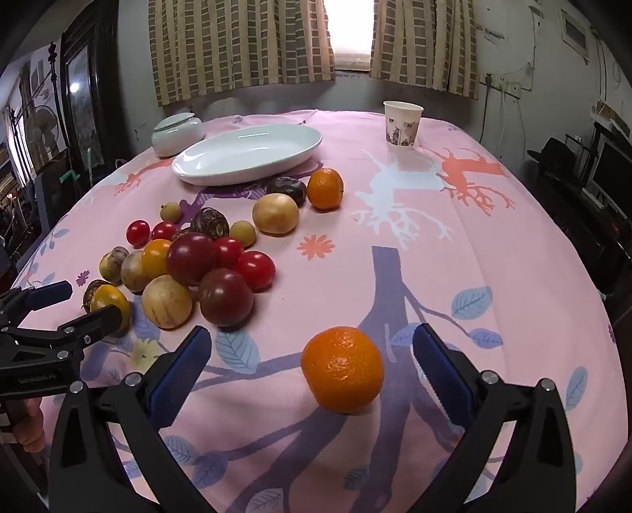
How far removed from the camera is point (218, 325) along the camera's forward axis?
0.492 feet

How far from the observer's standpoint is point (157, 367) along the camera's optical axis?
0.068 metres

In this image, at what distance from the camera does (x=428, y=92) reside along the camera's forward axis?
804mm

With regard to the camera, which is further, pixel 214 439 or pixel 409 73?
pixel 409 73

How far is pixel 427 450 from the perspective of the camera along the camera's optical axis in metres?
0.092

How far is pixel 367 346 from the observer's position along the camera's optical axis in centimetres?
10.7

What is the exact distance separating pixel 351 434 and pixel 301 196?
8.93 inches

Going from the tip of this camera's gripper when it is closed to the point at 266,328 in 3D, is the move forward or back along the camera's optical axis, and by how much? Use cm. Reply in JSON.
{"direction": "forward", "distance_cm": 3.3}

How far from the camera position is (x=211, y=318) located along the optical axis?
14.5 cm

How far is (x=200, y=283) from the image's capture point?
6.15 inches

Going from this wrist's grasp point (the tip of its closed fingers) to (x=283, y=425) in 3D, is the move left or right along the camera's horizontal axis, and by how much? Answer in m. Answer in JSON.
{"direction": "left", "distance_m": 0.018}

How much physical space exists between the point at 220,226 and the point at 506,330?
0.260m

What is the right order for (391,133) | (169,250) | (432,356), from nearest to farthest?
(432,356) → (169,250) → (391,133)

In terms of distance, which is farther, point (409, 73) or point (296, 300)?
point (409, 73)

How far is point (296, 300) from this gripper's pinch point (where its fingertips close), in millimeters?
50

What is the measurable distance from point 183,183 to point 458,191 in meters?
0.404

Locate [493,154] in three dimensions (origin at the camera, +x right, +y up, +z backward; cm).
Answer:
(89.7, 51.6, -87.9)

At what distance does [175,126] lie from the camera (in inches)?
17.13

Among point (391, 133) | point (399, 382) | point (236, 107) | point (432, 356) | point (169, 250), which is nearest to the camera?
point (432, 356)

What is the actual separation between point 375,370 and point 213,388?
0.329 ft

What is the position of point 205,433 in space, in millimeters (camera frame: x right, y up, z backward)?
(-63, -104, -105)

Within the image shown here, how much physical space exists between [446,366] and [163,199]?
383 millimetres

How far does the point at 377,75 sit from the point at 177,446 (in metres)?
1.094

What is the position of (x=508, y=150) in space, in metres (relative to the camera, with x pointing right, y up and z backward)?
(0.988, 0.544, -0.835)

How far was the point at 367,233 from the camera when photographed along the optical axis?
0.744 feet

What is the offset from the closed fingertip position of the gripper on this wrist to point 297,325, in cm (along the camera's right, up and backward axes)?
(-1.2, -1.0, -3.4)

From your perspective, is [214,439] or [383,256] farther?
[383,256]
